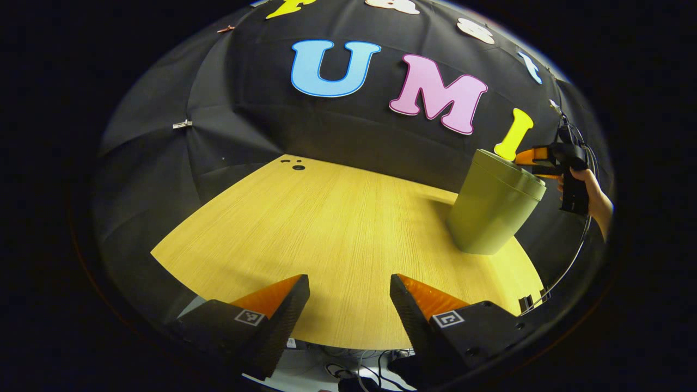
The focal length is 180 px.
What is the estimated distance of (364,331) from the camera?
0.662ft

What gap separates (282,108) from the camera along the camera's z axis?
0.584m

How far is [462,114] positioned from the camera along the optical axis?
0.478 m

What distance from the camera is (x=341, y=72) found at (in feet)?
1.508

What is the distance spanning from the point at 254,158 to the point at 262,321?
2.713 feet

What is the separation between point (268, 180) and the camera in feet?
1.864

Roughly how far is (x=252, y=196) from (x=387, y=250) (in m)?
0.412

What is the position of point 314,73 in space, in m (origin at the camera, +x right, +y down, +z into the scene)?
(-0.125, -0.533, 0.465)

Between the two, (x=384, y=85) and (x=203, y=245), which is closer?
(x=203, y=245)

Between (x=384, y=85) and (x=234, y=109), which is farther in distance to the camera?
(x=234, y=109)

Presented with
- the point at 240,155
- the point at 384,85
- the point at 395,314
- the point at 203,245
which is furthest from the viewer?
the point at 240,155

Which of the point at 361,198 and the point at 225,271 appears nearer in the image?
the point at 225,271

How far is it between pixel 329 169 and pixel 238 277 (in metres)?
0.600

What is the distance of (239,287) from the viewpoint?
0.224m

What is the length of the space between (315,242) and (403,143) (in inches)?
21.05

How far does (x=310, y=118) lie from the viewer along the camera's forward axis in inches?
24.19

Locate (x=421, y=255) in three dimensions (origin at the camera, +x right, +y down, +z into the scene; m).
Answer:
(0.179, 0.150, 0.382)

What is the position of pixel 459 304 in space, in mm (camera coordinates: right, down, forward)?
(76, 80, 81)

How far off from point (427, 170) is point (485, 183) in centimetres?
36.3

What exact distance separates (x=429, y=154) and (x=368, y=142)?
254mm

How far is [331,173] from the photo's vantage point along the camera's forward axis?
70.3 centimetres

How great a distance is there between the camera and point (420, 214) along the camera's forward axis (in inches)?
21.72

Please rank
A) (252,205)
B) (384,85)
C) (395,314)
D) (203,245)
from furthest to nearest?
(384,85) > (252,205) > (203,245) > (395,314)
